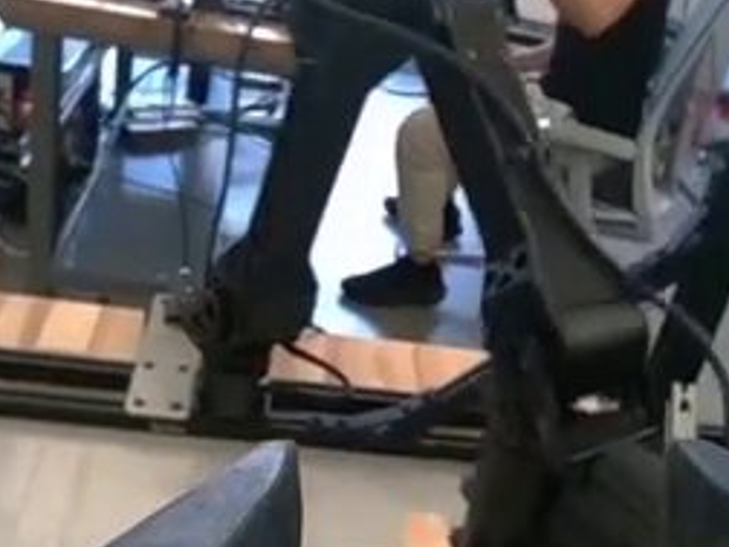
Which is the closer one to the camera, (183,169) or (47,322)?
(47,322)

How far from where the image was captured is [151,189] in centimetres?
298.9

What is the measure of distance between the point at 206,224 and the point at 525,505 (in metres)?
2.432

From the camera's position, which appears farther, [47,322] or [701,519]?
[47,322]

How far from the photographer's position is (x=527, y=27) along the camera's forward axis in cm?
226.3

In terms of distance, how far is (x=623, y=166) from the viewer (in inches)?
91.45

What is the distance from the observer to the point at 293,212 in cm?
67.5

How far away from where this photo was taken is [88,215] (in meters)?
2.750

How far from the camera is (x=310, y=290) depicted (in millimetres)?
743

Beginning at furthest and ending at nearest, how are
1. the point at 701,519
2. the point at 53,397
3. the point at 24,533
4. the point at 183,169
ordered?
the point at 183,169 → the point at 53,397 → the point at 24,533 → the point at 701,519

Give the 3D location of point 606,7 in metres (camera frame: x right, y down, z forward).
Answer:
(0.556, -0.607, 2.157)

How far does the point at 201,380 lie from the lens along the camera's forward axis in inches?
31.49

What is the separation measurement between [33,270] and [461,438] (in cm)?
178.3

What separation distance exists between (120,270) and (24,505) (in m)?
1.894

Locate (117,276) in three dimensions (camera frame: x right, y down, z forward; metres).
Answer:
(-0.646, 0.011, 2.486)

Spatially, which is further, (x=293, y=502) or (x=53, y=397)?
(x=53, y=397)

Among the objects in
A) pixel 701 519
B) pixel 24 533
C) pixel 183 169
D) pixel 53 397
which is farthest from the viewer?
pixel 183 169

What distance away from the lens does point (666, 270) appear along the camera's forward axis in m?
0.757

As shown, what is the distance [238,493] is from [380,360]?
82.9cm

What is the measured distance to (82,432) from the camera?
75.9 centimetres

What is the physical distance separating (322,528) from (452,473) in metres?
0.142

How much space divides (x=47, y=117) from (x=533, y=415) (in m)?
1.853

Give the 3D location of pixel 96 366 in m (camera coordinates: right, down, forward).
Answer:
(-0.233, 0.082, 0.823)
